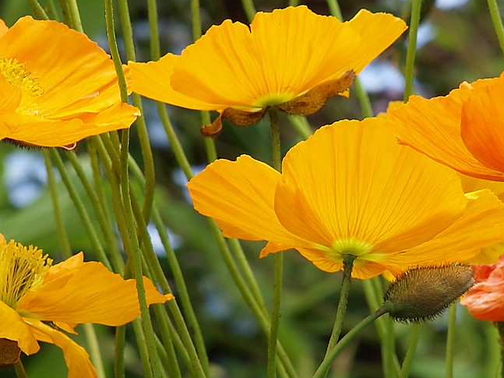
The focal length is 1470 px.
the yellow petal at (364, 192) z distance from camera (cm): 30.5
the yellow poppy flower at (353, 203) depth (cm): 30.7
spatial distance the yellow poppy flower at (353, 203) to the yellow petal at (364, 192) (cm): 0.4
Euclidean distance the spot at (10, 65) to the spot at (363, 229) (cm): 8.8
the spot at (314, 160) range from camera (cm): 29.8
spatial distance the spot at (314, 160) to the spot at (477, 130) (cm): 3.4
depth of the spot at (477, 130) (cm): 28.8
